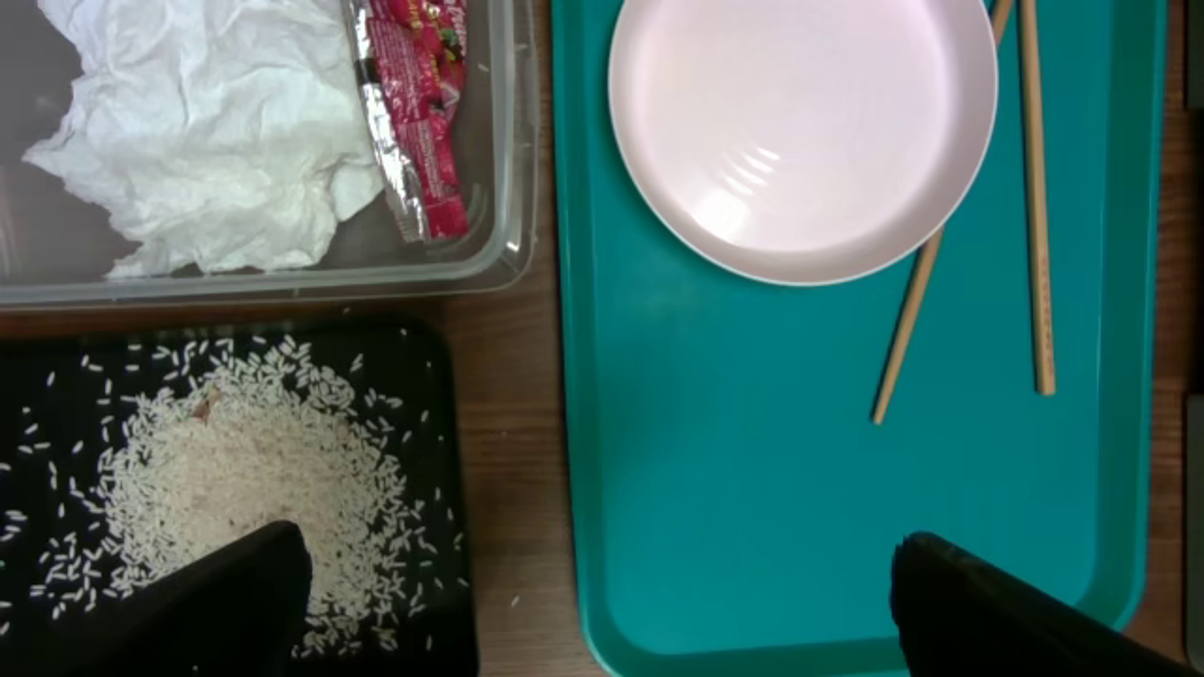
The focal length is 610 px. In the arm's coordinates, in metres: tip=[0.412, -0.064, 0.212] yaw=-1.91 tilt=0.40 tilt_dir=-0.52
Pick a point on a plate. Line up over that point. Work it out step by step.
Plate: at (804, 106)
Spot straight below the gripper: (568, 384)
Gap right in the picture ~ 0.115 m
Gap up in the picture ~ 0.139 m
Picture right, in the arm's axes = (cos(yaw), sin(yaw)) = (cos(-1.91), sin(-1.91)) = (-0.333, -0.943)
Picture up, in the arm's axes = (-sin(yaw), cos(yaw)) = (0.943, -0.333)
Move = gap right * picture right + gap up * picture up = 0.115 * (-0.333, -0.943) + 0.139 * (0.943, -0.333) = (0.093, -0.155) m
New position = tip + move = (0.412, -0.064) + (0.093, -0.155) = (0.505, -0.219) m
Length of the move = sqrt(0.093**2 + (-0.155)**2) = 0.181 m
Already lined up (within 0.02 m)? 0.181 >= 0.02, so no
